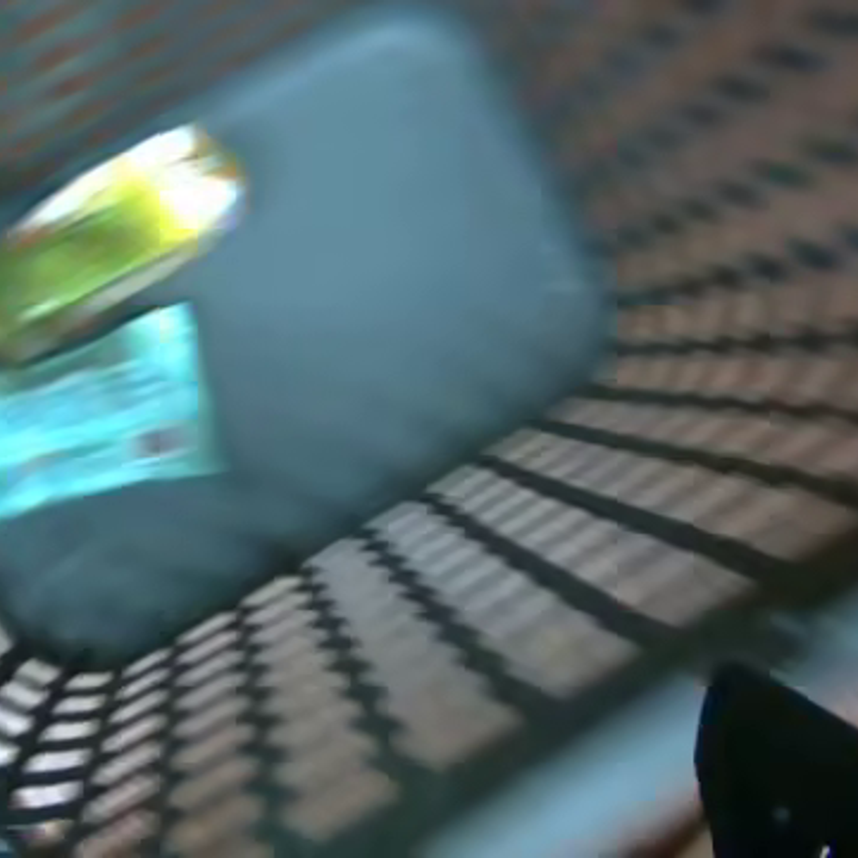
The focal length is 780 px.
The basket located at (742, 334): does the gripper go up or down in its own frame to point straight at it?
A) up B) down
B

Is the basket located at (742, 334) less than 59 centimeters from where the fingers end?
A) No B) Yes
B

